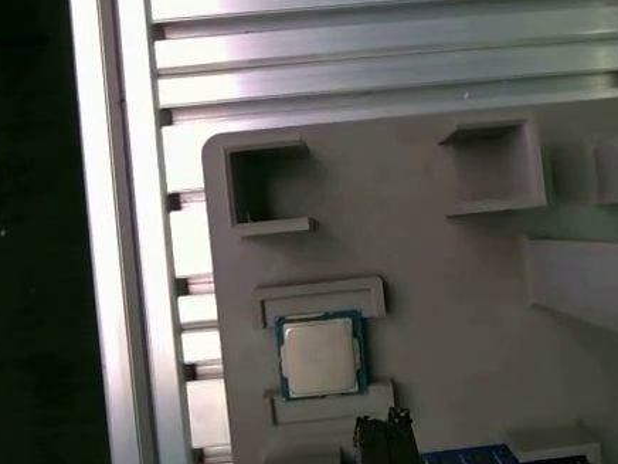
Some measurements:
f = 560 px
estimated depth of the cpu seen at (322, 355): 0.24 meters
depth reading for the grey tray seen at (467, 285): 0.25 meters
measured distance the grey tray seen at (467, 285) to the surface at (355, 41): 0.13 meters
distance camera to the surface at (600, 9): 0.26 meters
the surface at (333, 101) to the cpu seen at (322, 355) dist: 0.12 meters
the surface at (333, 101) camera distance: 0.26 meters
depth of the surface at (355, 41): 0.26 meters
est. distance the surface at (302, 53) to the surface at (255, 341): 0.13 meters
